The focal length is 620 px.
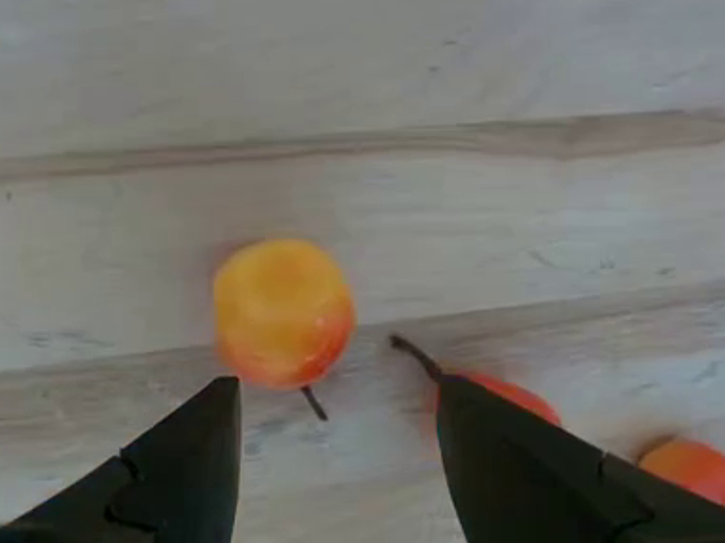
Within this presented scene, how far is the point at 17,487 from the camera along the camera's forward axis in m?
0.137

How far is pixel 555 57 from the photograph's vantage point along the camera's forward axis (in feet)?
0.471

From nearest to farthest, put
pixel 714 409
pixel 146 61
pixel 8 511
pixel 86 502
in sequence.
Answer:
1. pixel 86 502
2. pixel 146 61
3. pixel 8 511
4. pixel 714 409

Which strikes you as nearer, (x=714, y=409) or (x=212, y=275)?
(x=212, y=275)

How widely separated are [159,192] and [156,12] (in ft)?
0.116

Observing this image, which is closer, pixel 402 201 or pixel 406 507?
pixel 402 201

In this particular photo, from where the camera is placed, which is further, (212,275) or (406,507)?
(406,507)

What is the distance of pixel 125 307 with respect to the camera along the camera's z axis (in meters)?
0.132

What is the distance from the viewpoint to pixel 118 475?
65 millimetres

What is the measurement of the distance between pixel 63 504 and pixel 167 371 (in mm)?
82

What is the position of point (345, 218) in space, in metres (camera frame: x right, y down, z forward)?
(-0.004, -0.012, 0.140)

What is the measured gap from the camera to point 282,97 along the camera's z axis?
0.128 metres

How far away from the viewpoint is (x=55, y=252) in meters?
0.124

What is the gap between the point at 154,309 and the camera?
134mm

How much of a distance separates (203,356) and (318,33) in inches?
2.98

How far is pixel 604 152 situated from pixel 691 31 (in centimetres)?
3.2

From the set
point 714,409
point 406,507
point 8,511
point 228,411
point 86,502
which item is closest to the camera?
point 86,502

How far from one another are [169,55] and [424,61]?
0.176ft

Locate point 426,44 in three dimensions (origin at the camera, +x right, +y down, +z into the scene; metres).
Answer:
(0.013, -0.048, 0.134)

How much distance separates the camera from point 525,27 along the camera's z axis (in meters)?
0.139

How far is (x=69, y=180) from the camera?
12.0 centimetres

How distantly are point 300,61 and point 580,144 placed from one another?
0.070 metres

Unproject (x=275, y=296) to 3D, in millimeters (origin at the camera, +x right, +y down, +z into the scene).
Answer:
(-18, 5, 123)
